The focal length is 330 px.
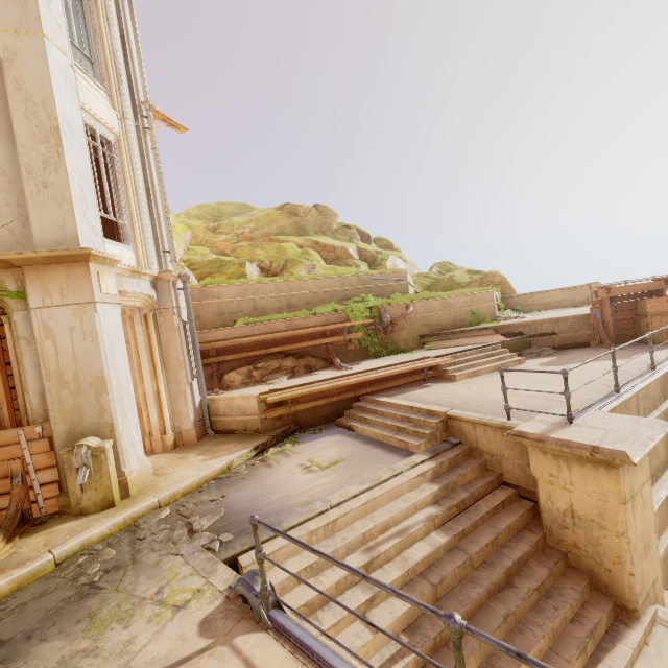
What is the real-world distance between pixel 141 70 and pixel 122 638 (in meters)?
11.7

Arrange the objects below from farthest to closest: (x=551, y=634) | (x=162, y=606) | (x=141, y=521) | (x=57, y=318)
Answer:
1. (x=57, y=318)
2. (x=141, y=521)
3. (x=551, y=634)
4. (x=162, y=606)

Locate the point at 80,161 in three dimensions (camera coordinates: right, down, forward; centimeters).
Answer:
(-483, -329, 637)

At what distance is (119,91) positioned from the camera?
8273mm

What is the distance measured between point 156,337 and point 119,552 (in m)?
5.07

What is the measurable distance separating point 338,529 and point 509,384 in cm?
606

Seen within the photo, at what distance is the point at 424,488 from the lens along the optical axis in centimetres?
580

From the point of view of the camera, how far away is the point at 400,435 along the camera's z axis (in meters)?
7.25

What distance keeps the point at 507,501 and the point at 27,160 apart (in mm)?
10265

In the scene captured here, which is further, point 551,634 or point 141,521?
point 141,521

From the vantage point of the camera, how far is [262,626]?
10.6ft

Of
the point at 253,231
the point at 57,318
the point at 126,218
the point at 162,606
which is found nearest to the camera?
the point at 162,606

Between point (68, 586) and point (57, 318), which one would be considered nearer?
point (68, 586)

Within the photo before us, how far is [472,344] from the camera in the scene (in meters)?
12.4

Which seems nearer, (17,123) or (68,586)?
(68,586)

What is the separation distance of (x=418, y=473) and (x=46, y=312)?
7.08 metres

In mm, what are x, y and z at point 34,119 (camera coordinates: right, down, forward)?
(-5246, -3763, 5859)

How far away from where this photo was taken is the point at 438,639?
12.9 ft

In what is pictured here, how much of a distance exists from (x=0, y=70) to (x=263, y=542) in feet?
29.6

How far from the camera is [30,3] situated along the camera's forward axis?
5855 millimetres

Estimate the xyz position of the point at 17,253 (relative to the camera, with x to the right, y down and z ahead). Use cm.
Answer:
(-525, -134, 553)

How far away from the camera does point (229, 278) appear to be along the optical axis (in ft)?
51.9

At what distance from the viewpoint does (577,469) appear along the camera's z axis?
4789mm
